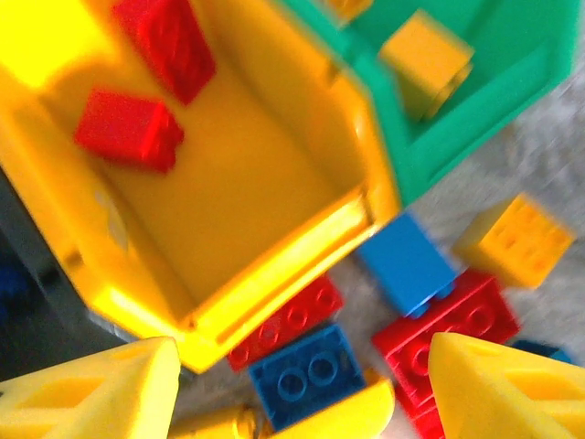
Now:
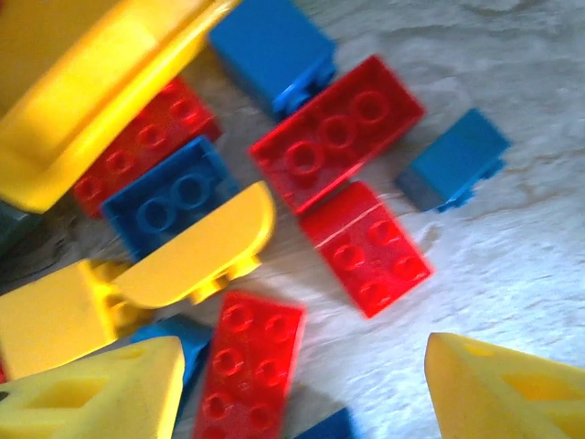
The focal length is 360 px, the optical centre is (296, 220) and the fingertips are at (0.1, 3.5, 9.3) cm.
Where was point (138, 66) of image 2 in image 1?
[301, 270]
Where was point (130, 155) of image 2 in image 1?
[276, 329]
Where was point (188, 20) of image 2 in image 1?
[346, 238]
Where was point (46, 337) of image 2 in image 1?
out of view
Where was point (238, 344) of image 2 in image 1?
out of view
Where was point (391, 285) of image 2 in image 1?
out of view
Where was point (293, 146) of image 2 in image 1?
[417, 352]
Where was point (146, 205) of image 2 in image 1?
[284, 374]
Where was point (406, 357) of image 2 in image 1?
out of view
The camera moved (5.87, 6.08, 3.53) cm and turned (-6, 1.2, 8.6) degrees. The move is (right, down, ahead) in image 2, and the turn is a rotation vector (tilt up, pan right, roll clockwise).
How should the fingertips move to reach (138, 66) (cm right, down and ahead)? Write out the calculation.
In image 1: (301, 270)
Lens distortion: small
With the camera's turn undone = (301, 270) rotated by (6, -1.2, -8.6) degrees = (298, 231)
Shift in y = 231 - 66 = 165 px
Pixels from centre = 231 - 220 = 11 px
Depth = (focal length * move down - pixels from centre * move ahead) / shift = (360 * 6.08 - 11 * 3.53) / 165 = (2188.8 - 38.83) / 165 = 2149.97 / 165 = 13.0 cm
Right of the camera = (x - centre x) * depth / focal length = (138 - 296) * 13.0 / 360 = -5.7 cm
Down from the camera = (y - centre y) * depth / focal length = (66 - 220) * 13.0 / 360 = -5.6 cm
Offset = (right, down, depth) - fingertips = (-5.7, -5.6, 13.0) - (0.1, 3.5, 9.3) = (-5.8, -9.1, 3.7) cm
Between the fingers? no
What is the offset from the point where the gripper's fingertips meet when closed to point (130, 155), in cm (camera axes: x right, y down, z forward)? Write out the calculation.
In image 1: (276, 329)
Lens distortion: small
With the camera's turn undone = (276, 329) rotated by (6, -1.2, -8.6) degrees = (282, 291)
Shift in x = 282 - 130 = 152 px
Pixels from centre = 282 - 296 = -14 px
Depth = (focal length * move right - pixels from centre * move ahead) / shift = (360 * 5.87 - (-14) * 3.53) / 152 = (2113.2 - (-49.42)) / 152 = 2162.62 / 152 = 14.2 cm
Right of the camera = (x - centre x) * depth / focal length = (130 - 296) * 14.2 / 360 = -6.5 cm
Down from the camera = (y - centre y) * depth / focal length = (155 - 220) * 14.2 / 360 = -2.6 cm
Offset = (right, down, depth) - fingertips = (-6.5, -2.6, 14.2) - (0.1, 3.5, 9.3) = (-6.6, -6.1, 4.9) cm
Between the fingers? no
